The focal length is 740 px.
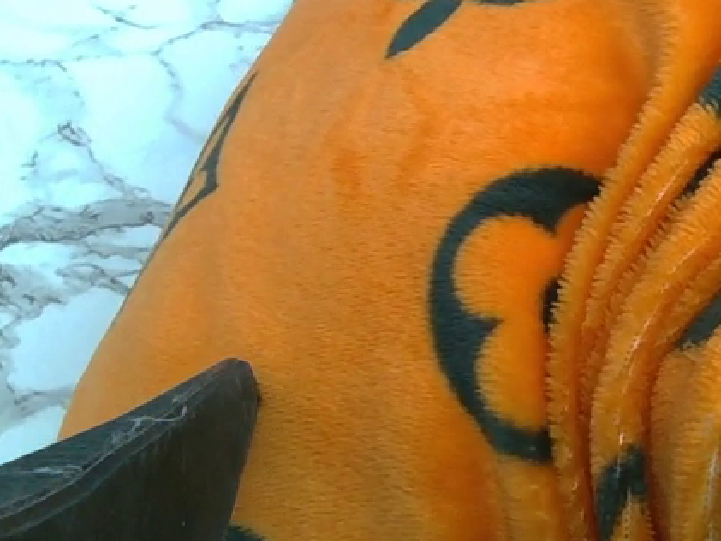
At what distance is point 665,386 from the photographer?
4.21 inches

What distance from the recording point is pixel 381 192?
14.7 centimetres

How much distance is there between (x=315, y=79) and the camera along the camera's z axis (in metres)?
0.174

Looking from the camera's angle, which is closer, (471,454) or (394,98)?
(471,454)

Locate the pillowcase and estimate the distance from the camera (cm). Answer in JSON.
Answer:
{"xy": [447, 206], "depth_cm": 13.8}

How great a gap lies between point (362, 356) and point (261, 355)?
0.076ft

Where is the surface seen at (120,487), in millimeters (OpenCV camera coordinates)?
(-29, 27, 99)

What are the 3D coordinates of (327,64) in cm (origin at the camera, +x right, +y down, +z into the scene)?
(-0.7, -4.7, 17.4)

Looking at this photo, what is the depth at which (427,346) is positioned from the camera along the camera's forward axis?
134mm

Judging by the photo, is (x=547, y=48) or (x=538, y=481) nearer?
(x=538, y=481)

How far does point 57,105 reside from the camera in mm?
299

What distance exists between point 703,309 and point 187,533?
86mm

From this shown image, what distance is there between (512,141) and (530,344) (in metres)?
0.039

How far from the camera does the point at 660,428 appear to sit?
10.7 centimetres

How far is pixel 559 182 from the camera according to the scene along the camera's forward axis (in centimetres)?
13.2

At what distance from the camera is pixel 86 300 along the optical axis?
0.265 meters

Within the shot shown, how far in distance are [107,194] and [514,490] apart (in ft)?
0.687
